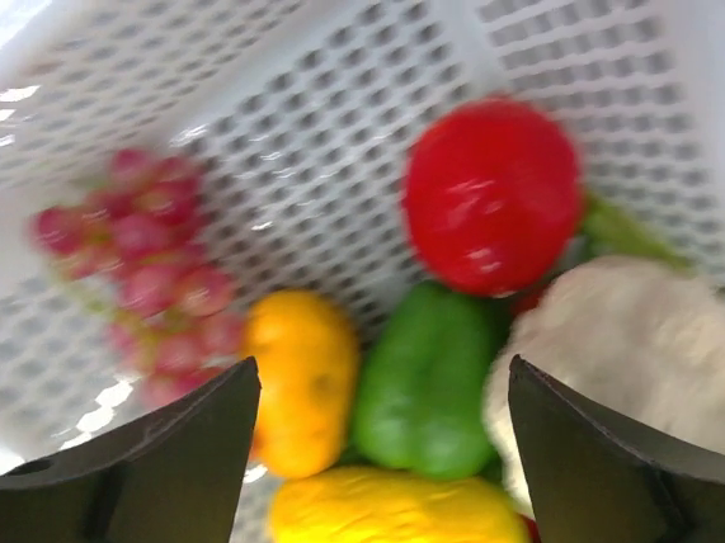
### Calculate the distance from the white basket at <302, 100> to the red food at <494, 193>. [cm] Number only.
9.9

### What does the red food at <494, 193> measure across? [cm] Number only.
6.9

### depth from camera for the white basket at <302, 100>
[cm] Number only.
21.8

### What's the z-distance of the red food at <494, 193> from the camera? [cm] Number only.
18.0

